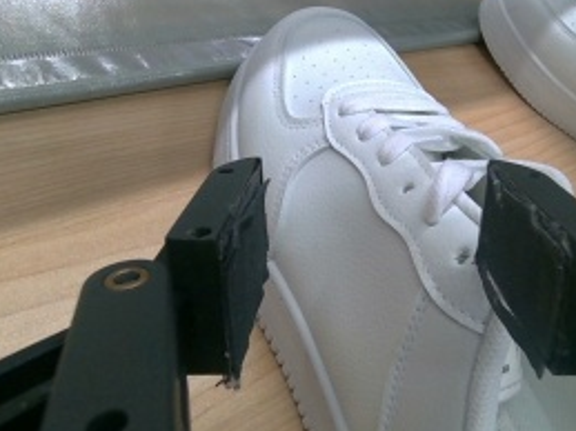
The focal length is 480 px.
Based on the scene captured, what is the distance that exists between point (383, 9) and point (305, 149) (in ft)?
0.749

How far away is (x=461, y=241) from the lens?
11.6 centimetres

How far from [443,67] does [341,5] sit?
0.283ft

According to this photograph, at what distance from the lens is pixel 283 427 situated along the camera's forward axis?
17.9 cm

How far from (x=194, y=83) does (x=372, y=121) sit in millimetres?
126

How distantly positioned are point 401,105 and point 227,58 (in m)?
0.126

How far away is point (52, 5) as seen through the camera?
25.2cm

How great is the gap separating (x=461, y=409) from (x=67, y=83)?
210 mm

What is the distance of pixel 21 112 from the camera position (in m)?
0.219

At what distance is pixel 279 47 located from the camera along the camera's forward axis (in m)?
0.213

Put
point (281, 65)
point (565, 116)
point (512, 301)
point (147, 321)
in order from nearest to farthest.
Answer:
1. point (147, 321)
2. point (512, 301)
3. point (281, 65)
4. point (565, 116)

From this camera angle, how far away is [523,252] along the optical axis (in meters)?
0.086

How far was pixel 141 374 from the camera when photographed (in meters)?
0.060

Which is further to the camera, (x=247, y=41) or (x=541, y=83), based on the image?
(x=541, y=83)

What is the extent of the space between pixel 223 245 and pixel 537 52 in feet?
1.093

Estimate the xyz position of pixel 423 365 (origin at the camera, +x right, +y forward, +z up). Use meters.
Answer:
(0.036, 0.124, -0.039)

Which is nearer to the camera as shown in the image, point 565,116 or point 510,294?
point 510,294

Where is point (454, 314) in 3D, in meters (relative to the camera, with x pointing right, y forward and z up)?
(0.037, 0.105, -0.022)

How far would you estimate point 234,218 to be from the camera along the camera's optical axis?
88 millimetres

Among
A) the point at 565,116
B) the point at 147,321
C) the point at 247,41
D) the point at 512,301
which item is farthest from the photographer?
the point at 565,116

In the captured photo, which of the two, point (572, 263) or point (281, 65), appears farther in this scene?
point (281, 65)

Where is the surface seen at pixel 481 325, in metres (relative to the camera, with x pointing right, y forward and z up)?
(0.042, 0.100, -0.024)

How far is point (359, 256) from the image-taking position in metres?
0.147
